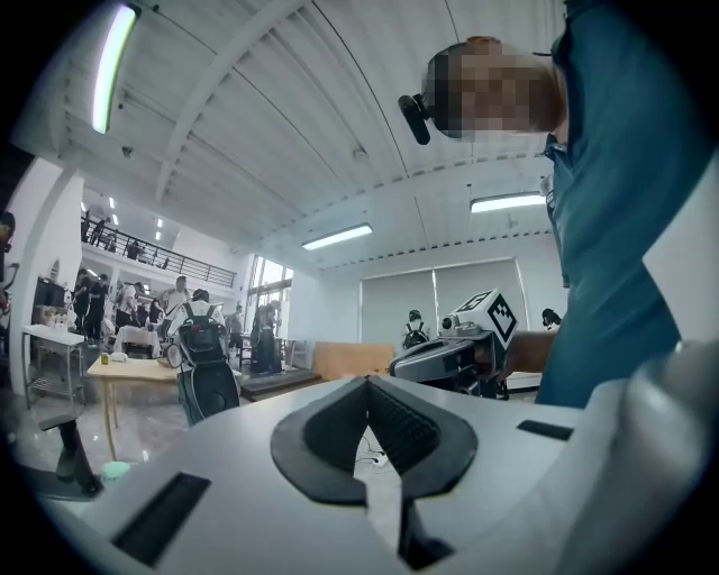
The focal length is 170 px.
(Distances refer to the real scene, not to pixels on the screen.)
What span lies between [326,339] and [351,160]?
368.9 cm

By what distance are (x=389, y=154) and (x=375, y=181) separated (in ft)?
1.216

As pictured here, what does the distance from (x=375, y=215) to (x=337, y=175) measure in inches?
32.68

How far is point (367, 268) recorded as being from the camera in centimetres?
388.7

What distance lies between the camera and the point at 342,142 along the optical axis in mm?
1262

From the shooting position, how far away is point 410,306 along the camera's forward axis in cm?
345.3

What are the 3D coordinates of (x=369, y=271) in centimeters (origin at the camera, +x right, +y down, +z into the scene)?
(15.3, -43.2, 386.5)

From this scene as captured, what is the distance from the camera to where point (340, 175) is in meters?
1.652

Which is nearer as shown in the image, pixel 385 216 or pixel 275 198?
pixel 275 198

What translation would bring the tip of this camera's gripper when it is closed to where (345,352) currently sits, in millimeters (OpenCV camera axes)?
(-375, 1298, 3448)

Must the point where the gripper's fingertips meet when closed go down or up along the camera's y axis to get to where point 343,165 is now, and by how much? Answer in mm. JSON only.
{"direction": "up", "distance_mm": 1345}

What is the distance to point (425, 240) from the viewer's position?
2966mm

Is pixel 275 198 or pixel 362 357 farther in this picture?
pixel 362 357

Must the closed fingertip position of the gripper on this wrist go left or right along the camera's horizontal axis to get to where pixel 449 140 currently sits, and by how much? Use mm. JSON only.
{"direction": "right", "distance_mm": 804}

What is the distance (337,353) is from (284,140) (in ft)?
12.191

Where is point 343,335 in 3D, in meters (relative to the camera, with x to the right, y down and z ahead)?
(-0.447, 1.059, 3.881)

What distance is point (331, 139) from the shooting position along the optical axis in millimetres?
1235

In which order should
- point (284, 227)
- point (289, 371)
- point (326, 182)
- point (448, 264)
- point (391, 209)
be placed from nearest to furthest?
point (326, 182) → point (391, 209) → point (284, 227) → point (448, 264) → point (289, 371)

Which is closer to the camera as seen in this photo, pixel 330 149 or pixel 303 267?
pixel 330 149

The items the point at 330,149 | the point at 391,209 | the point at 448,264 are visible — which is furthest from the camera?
the point at 448,264

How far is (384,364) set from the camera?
3144mm

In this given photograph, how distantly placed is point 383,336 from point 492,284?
2444 mm

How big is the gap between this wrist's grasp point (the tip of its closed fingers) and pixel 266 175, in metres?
2.244

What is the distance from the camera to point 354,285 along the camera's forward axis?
13.031 feet

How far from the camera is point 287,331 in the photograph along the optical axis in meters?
4.669

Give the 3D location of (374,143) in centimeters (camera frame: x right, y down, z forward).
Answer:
(11.3, -135.7, 127.8)

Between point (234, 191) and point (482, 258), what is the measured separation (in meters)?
4.173
